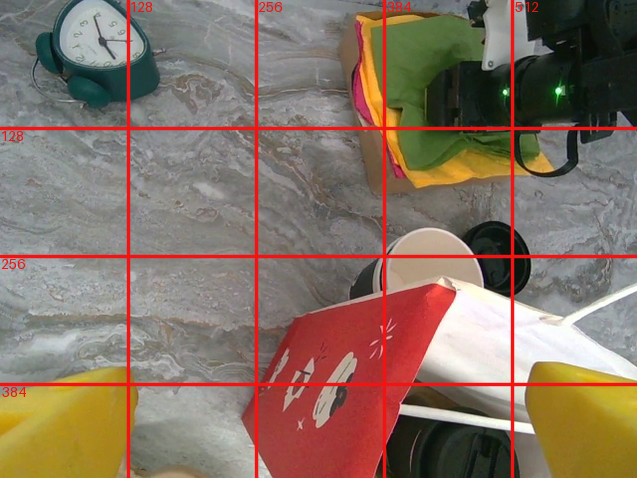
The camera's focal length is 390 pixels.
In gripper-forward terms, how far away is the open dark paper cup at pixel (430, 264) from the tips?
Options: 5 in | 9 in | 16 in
9 in

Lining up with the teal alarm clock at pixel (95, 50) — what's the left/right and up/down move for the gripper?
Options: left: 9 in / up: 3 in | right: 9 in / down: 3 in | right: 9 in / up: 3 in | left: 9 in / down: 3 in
left: 9 in / up: 3 in

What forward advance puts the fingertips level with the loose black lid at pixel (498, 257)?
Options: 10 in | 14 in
14 in

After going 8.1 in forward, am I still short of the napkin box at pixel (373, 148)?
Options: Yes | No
Yes

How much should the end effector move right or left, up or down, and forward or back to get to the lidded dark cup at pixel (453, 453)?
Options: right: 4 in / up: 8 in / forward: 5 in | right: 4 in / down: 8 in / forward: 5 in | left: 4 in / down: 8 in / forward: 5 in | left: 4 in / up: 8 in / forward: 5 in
right: 4 in / down: 8 in / forward: 5 in

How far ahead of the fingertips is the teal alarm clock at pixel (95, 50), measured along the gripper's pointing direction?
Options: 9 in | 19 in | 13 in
13 in

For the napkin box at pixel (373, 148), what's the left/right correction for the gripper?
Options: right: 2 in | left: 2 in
right: 2 in

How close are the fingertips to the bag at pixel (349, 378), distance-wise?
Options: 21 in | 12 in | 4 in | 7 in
4 in

